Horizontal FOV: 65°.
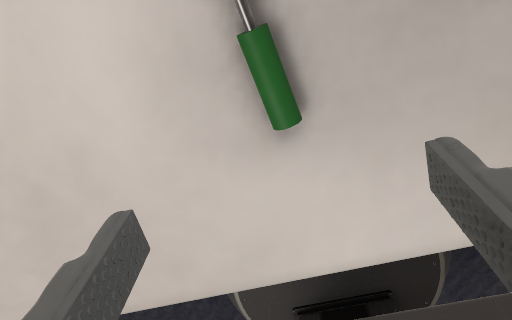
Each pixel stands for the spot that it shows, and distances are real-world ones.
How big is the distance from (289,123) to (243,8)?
5.8 cm

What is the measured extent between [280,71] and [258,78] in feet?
0.036

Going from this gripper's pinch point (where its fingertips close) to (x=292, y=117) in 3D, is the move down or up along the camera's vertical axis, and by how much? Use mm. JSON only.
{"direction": "up", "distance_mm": 36}

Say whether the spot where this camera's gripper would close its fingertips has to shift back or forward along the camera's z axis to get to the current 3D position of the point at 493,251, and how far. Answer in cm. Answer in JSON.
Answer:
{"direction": "back", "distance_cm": 5.1}

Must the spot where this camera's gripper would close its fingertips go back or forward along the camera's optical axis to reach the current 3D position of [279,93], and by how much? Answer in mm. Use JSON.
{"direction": "forward", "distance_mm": 42}

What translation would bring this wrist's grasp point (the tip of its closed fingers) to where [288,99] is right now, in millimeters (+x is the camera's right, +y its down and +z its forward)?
(8, -45, 44)

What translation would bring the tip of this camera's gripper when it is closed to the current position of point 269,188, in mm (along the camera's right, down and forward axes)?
(0, 2, 80)

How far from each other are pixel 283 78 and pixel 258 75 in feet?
0.040

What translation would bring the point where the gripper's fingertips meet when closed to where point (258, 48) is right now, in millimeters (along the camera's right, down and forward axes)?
(-7, -67, 33)

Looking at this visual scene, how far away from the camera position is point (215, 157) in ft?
0.739

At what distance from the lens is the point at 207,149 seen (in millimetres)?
223

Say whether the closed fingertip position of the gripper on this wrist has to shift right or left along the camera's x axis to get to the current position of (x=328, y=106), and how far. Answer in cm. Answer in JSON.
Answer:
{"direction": "right", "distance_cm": 3.0}

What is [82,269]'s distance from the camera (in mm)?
122

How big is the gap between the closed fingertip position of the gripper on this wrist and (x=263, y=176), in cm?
7.8

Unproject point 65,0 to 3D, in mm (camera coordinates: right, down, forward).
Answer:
(-93, -78, 194)

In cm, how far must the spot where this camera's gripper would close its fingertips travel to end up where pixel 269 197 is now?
8.3

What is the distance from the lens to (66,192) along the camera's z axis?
9.36 inches

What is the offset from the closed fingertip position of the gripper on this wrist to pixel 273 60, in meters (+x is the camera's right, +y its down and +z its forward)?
(0.000, -0.062, 0.037)

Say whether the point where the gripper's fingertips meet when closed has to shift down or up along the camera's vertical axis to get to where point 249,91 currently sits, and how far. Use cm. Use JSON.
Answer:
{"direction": "up", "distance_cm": 5.1}

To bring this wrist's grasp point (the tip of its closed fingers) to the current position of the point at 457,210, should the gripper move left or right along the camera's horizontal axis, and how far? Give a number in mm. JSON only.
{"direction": "right", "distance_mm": 54}
